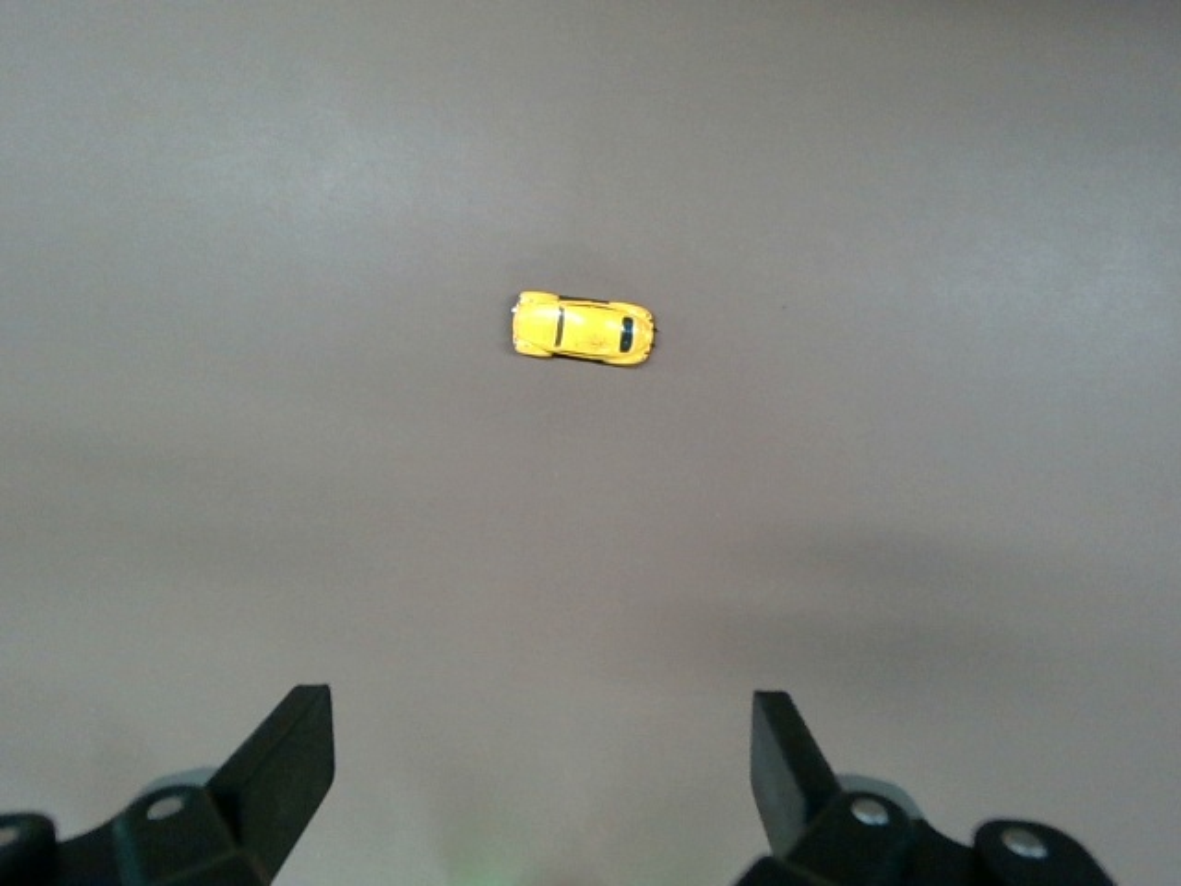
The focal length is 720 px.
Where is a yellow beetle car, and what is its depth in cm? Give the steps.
Position in the image: (613, 333)
Edges: (514, 322), (653, 335)
Apparent size = √((653 - 514)² + (335 - 322)²) = 140 px
True size ≈ 10.4 cm
Distance = focal length × true size / apparent size = 720 × 10.4 / 140 = 53.5 cm
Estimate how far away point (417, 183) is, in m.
0.546
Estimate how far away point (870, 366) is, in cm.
55.1
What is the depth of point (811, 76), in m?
0.520
